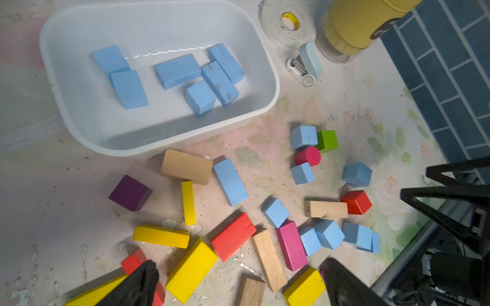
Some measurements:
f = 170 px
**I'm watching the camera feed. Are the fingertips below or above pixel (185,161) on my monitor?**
Below

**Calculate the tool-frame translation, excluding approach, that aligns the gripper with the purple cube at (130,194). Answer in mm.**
123 mm left, 28 mm down

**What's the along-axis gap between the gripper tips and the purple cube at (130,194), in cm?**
Approx. 9.5 cm

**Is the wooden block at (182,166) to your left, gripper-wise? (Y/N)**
Y

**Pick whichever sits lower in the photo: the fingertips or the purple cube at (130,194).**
The fingertips

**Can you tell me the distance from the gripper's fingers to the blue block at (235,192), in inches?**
Approx. 5.8 in

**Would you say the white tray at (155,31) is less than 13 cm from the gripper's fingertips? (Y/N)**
N

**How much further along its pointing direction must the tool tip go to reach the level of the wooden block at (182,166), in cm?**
Approx. 12.7 cm

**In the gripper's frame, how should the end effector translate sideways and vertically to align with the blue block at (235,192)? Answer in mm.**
6 mm left, 56 mm down

